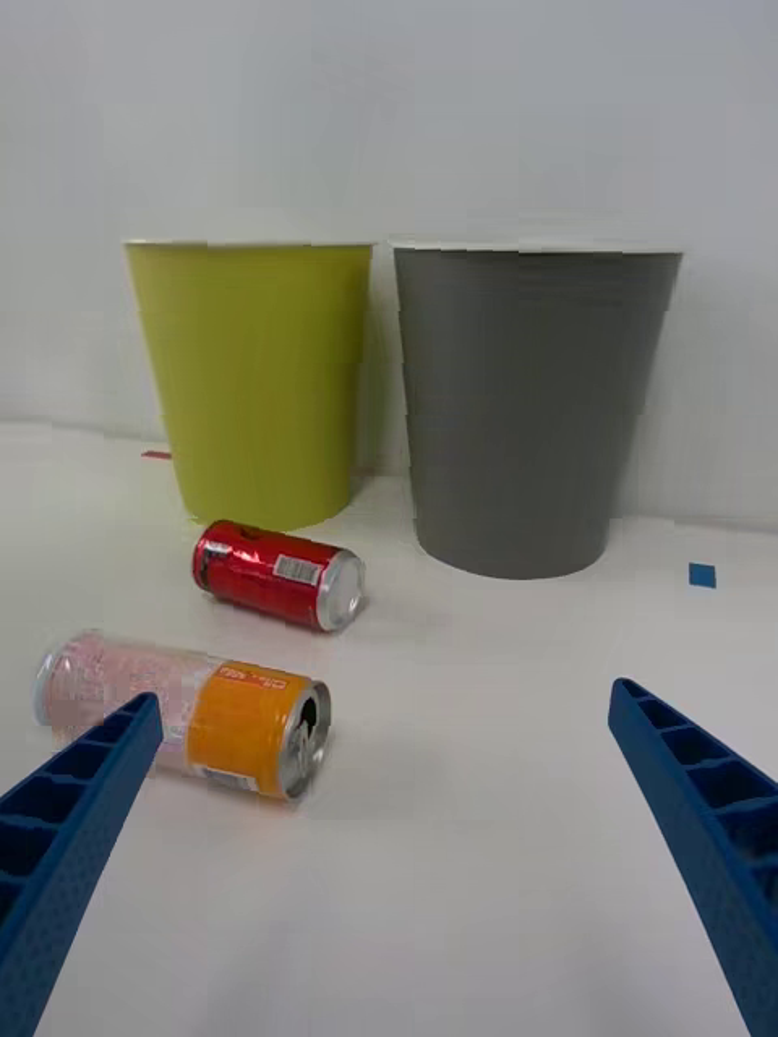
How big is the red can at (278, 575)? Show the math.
Real size ≈ 11.5 cm
Edge pixels: (193, 553), (363, 597)
Size in pixels = √((363 − 193)² + (597 − 553)²) = 176 px
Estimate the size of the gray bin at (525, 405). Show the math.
Real size ≈ 22.5 cm
Edge pixels: (528, 578), (537, 252)
Size in pixels = √((537 − 528)² + (578 − 252)²) = 326 px
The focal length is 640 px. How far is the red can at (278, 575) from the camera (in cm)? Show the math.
Distance from the camera = focal length × real size ÷ size in pixels = 640 × 11.5 ÷ 176 = 41.8 cm
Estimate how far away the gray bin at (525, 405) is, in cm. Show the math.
Distance from the camera = focal length × real size ÷ size in pixels = 640 × 22.5 ÷ 326 = 44.2 cm
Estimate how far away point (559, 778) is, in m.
0.299
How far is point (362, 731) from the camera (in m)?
0.325
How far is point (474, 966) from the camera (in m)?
0.220
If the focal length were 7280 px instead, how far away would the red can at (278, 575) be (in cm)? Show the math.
Distance from the camera = focal length × real size ÷ size in pixels = 7280 × 11.5 ÷ 176 = 475.7 cm
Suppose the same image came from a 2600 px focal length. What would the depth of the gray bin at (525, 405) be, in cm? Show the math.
Distance from the camera = focal length × real size ÷ size in pixels = 2600 × 22.5 ÷ 326 = 179.4 cm
